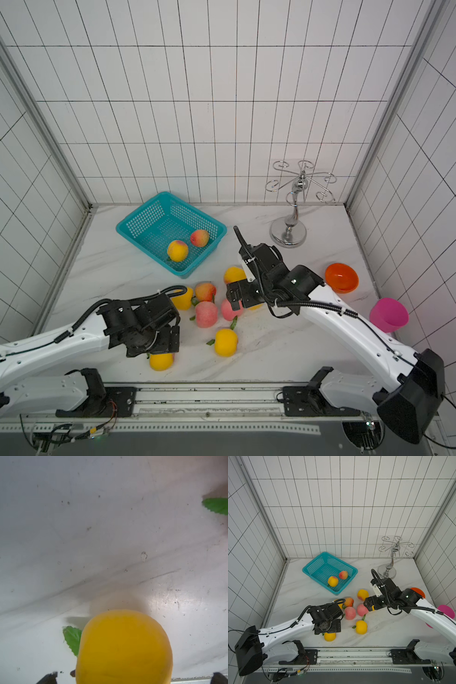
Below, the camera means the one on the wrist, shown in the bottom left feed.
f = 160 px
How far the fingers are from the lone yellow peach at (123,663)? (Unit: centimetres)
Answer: 1
